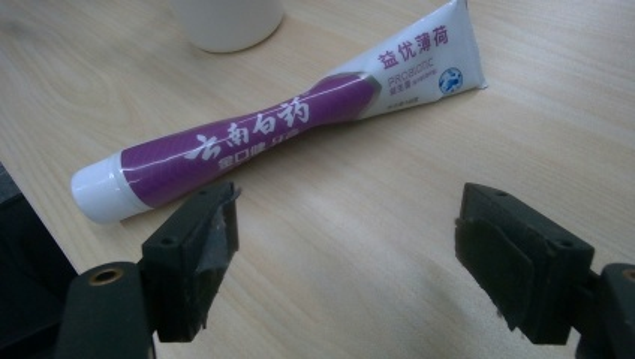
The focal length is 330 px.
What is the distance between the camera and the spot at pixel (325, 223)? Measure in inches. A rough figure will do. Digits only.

6

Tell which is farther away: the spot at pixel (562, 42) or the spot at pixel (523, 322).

spot at pixel (562, 42)

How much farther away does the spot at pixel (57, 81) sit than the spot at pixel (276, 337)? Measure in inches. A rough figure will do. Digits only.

4

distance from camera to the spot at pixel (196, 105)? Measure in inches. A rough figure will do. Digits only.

7

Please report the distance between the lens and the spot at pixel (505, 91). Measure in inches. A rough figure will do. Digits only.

7

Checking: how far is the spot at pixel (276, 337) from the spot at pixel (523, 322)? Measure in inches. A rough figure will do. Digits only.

3

